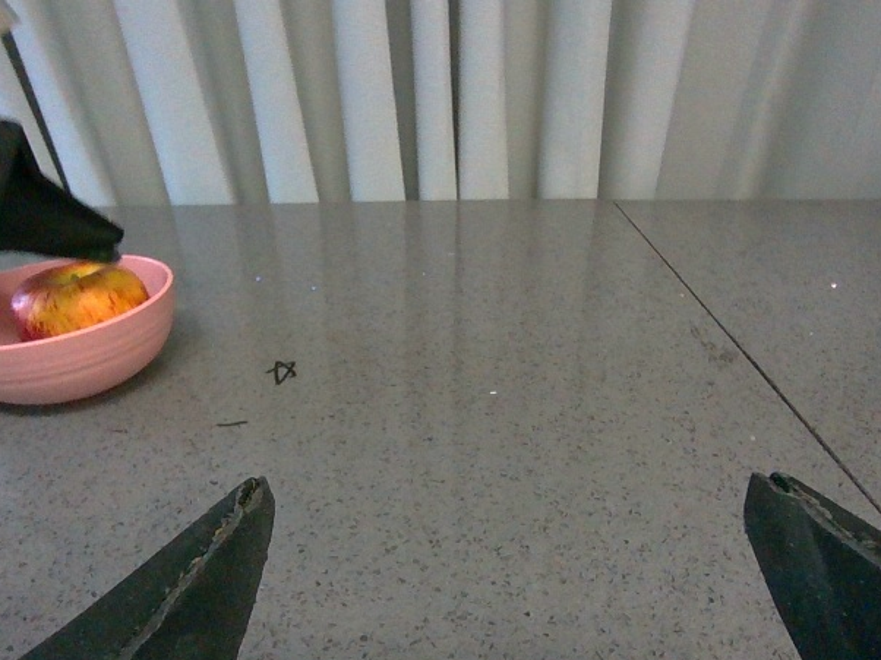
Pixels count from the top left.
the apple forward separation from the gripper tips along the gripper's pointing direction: 23 cm
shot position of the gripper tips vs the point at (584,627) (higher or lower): Higher
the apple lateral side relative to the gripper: Left
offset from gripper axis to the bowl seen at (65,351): Left: 20 cm, down: 8 cm
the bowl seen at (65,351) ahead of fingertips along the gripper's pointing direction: 18 cm
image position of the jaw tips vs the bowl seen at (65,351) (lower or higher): Lower
